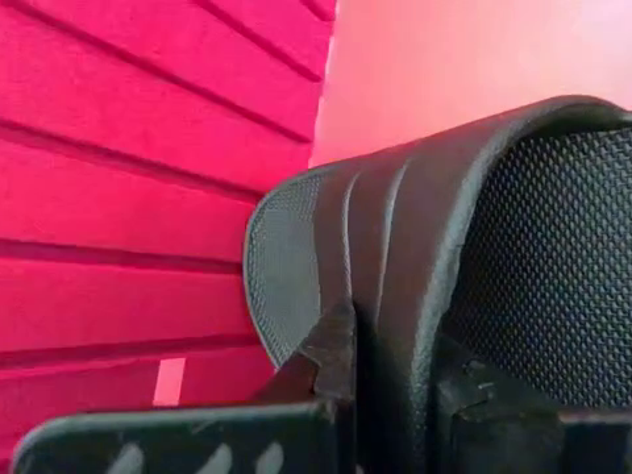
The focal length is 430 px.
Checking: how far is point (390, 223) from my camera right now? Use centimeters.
The camera is 9cm from point (390, 223).
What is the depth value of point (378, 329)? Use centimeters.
I'd say 9cm.
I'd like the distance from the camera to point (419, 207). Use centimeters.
The camera is 8cm from point (419, 207).
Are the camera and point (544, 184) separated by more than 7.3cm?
Yes.
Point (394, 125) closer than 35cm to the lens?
Yes.
